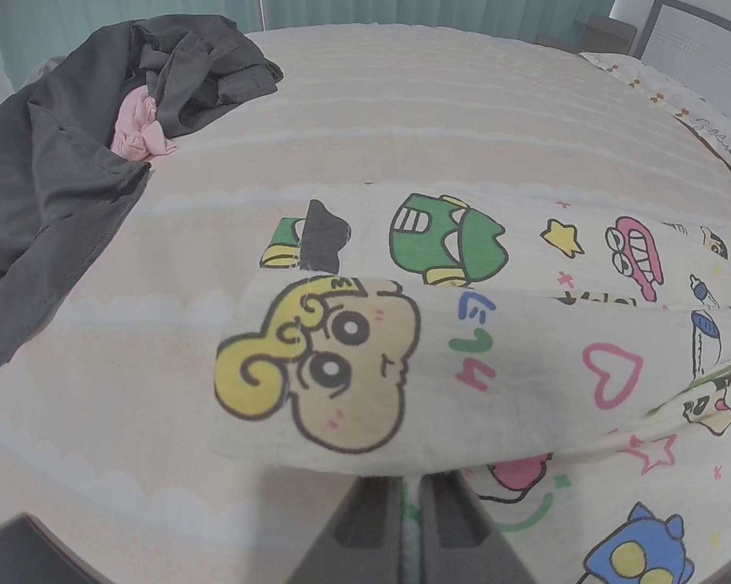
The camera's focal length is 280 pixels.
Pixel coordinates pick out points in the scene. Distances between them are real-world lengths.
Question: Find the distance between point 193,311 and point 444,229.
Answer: Roughly 11.1cm.

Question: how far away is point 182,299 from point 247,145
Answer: Roughly 13.6cm.

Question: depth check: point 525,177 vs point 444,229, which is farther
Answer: Point 525,177.

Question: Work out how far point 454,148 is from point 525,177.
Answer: Roughly 5.3cm.

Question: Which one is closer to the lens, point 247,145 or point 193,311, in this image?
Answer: Point 193,311.

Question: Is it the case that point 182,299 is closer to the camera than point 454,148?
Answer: Yep.

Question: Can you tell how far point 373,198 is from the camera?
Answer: Roughly 11.7cm.

